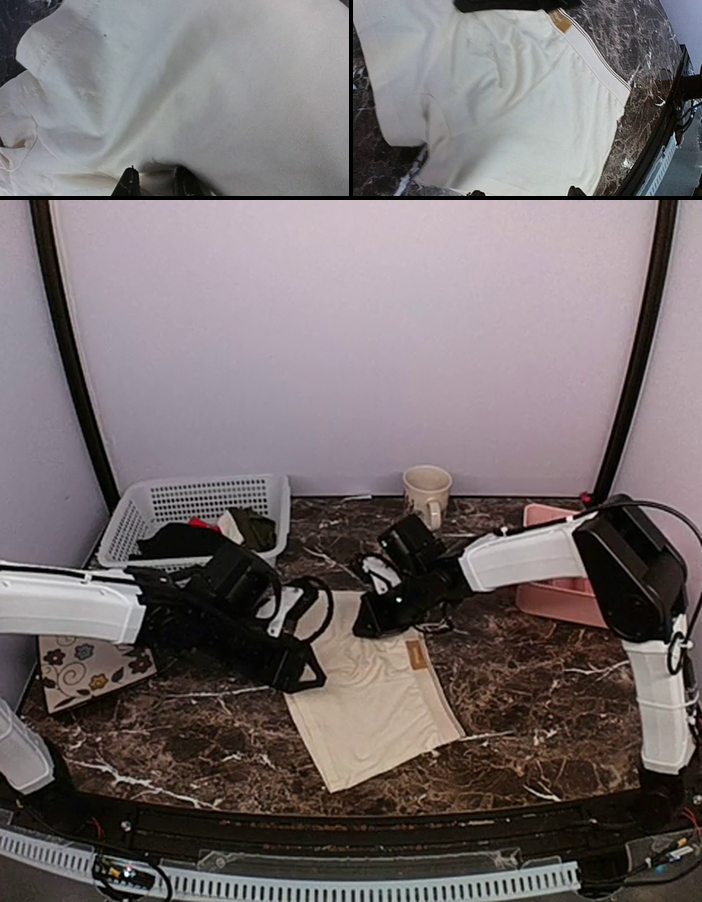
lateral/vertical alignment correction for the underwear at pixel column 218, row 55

Right: 0.9 inches, then up: 2.1 inches

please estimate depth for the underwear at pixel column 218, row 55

3.4 inches

